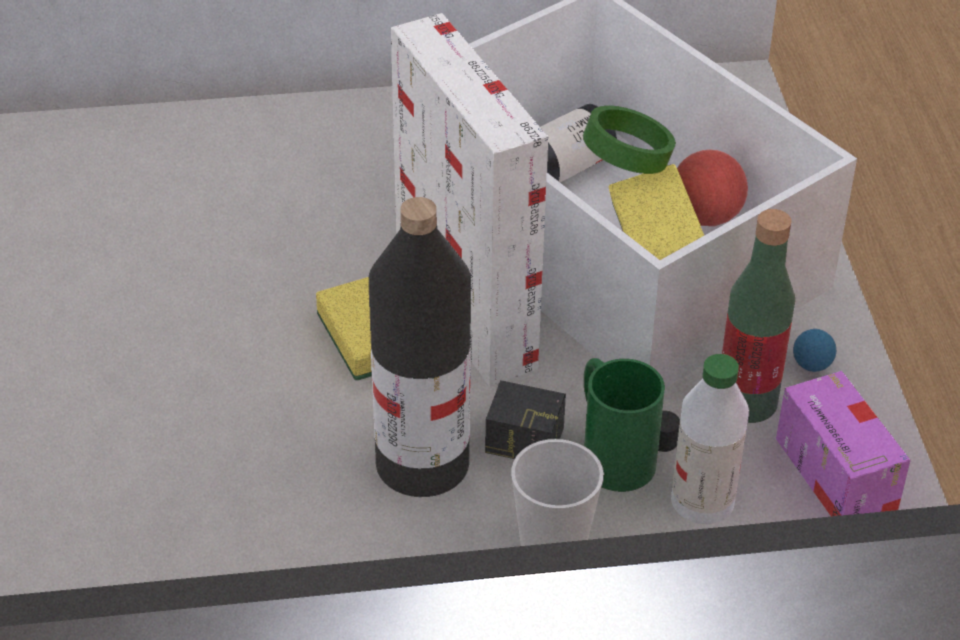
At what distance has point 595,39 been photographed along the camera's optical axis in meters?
2.11

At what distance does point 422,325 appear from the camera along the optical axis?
1.61 meters

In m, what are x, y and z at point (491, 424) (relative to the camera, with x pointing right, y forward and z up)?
(0.011, 1.775, -0.097)

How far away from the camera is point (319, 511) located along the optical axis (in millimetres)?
1751

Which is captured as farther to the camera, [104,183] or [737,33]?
[737,33]

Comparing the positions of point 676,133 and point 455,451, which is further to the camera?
point 676,133

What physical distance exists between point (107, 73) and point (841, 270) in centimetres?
85.8

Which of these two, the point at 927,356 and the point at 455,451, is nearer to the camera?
the point at 455,451

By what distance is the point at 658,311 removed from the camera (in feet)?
5.84

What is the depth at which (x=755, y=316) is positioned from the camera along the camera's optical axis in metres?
1.74

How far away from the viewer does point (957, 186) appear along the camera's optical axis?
11.183 feet

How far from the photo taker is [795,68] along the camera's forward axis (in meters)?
3.66

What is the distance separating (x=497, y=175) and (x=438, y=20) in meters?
0.21

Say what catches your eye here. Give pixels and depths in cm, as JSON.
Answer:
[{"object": "bottle", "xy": [420, 357], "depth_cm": 163.9}]

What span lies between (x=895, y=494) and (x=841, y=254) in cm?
35.8

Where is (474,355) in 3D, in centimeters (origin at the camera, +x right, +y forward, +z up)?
(-0.5, 187.8, -3.5)

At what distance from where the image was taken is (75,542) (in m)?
1.72

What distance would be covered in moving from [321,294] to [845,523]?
0.96 meters
